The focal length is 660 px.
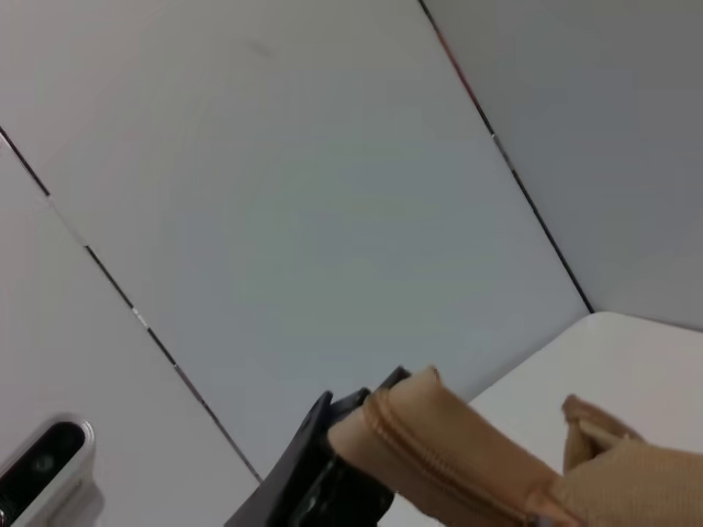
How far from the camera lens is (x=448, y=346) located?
0.70 m

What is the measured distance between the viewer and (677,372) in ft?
1.79

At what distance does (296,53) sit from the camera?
625mm

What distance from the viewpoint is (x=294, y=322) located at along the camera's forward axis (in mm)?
662

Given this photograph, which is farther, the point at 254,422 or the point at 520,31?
the point at 254,422

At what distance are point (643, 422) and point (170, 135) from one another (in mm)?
468

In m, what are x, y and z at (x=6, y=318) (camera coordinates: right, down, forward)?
(-0.315, 0.048, 0.599)

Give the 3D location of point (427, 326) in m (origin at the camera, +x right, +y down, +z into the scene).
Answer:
(0.072, 0.064, 0.693)

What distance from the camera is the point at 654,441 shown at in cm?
49.2

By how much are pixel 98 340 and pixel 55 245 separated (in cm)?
9.5

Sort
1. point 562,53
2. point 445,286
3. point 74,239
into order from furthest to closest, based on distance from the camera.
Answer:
point 445,286, point 74,239, point 562,53

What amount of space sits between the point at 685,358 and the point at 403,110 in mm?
337

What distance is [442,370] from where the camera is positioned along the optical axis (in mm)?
704

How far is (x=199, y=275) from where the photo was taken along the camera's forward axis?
0.63 meters

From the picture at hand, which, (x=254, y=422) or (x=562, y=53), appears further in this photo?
(x=254, y=422)

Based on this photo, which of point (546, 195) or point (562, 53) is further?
point (546, 195)

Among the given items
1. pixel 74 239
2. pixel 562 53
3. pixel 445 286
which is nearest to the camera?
pixel 562 53

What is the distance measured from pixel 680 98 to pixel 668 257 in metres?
0.15

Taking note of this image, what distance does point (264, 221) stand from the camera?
2.102ft

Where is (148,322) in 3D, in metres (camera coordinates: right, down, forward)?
(-0.198, 0.054, 0.630)

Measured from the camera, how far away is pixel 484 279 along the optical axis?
698 mm

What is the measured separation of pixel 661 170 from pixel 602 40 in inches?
4.25

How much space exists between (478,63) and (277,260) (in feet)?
0.88
